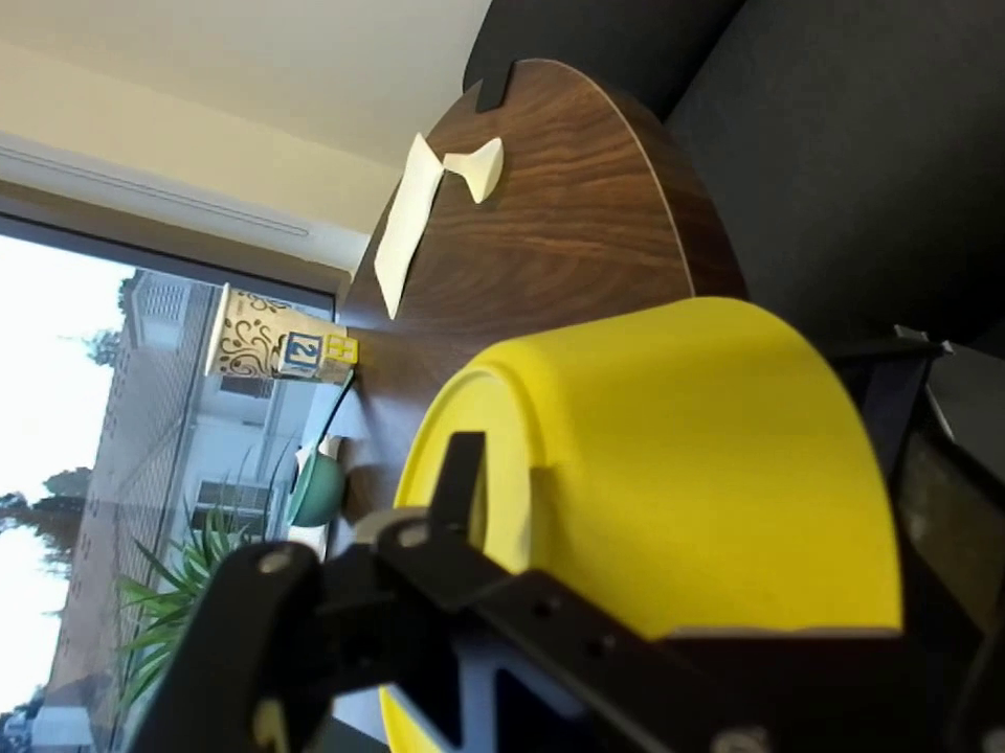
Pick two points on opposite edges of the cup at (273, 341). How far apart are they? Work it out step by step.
Actual size: about 7.2 cm
Endpoints: (262, 378), (286, 304)
Size in pixels = sqrt((286 - 262)^2 + (378 - 304)^2) = 78 px
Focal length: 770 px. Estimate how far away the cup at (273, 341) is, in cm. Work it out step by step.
Distance = focal length * actual size / size in pixels = 770 * 7.2 / 78 = 71.1 cm
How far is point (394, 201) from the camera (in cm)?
68.0
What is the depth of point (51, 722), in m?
1.375
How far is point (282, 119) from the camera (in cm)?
182.4
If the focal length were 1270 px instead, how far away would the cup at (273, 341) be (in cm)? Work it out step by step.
Distance = focal length * actual size / size in pixels = 1270 * 7.2 / 78 = 117.2 cm
